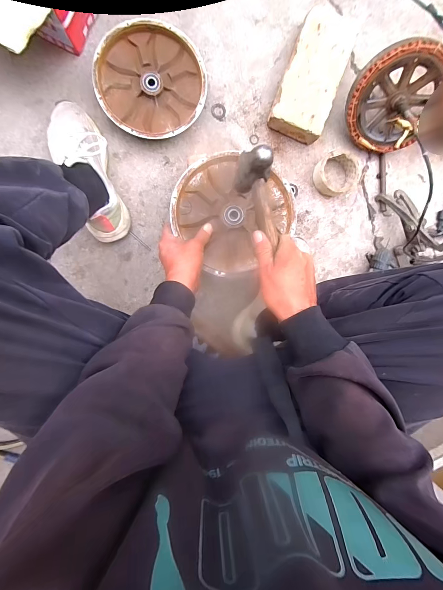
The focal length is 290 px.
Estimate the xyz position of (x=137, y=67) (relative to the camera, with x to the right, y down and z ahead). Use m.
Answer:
(-0.168, -0.455, 0.578)

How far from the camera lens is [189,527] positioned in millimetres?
207

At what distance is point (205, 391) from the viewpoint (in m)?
0.367

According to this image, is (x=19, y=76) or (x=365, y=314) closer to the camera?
(x=365, y=314)

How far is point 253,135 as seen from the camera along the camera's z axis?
64.2 cm

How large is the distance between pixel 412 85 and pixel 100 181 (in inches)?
24.46

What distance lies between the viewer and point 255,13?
2.027ft

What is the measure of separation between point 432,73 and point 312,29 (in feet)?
0.814

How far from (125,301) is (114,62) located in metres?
0.479

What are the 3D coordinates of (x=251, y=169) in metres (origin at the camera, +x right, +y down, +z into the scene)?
(0.038, -0.159, 0.366)

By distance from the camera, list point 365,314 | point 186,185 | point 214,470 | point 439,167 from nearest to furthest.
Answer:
point 214,470 → point 365,314 → point 186,185 → point 439,167

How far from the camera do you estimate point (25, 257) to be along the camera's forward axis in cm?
27.5

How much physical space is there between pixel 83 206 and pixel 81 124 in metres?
0.236

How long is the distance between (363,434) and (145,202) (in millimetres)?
575

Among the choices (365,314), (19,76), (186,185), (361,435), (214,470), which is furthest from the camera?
(19,76)

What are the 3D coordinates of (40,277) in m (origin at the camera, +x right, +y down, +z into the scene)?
(-0.185, -0.017, 0.295)

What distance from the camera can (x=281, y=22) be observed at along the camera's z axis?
2.054 ft

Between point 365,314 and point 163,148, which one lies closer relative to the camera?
point 365,314

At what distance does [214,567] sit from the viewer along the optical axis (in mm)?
189

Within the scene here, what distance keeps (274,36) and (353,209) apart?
1.354 ft

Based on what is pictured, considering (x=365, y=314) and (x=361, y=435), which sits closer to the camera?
(x=361, y=435)

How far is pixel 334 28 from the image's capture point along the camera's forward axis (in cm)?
59.2

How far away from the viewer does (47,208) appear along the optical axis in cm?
35.8
